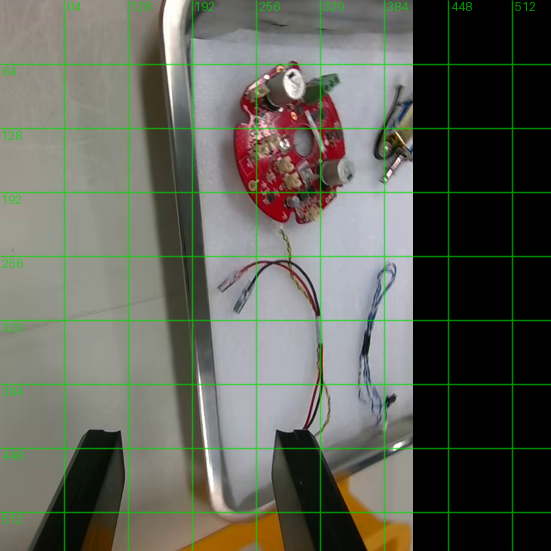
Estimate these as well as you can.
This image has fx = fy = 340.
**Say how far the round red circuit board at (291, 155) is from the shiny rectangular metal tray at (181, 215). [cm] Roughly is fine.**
9

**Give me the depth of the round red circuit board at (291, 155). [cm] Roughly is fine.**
22

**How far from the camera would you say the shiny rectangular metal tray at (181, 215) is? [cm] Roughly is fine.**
18

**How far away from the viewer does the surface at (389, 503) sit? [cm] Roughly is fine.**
39

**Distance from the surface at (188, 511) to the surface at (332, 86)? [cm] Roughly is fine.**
32

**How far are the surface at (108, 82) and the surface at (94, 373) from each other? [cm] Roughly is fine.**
17

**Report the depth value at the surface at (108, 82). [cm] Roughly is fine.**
18

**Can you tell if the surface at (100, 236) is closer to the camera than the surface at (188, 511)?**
Yep

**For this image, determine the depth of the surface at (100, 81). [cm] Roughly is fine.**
17

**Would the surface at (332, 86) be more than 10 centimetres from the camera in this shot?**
Yep

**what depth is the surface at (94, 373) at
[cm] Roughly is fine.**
21

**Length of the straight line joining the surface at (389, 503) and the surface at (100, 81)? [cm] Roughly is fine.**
50

